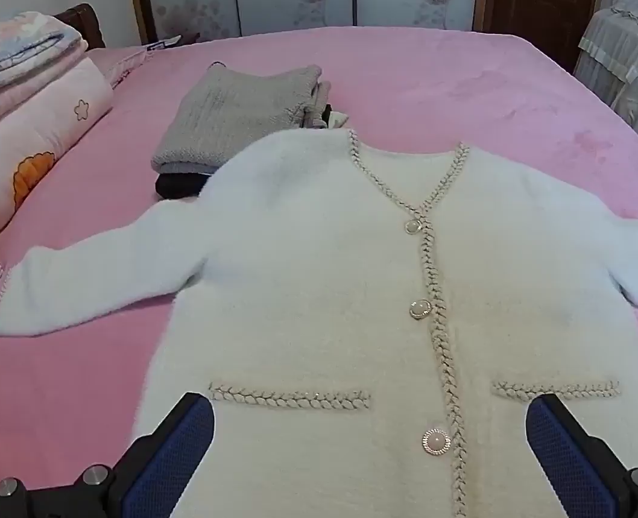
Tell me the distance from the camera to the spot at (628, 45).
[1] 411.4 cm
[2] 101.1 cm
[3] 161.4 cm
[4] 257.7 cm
2
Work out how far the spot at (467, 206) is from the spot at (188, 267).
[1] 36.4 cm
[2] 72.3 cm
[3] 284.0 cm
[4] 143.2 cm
1
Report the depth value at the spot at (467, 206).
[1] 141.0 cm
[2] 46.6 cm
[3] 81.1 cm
2
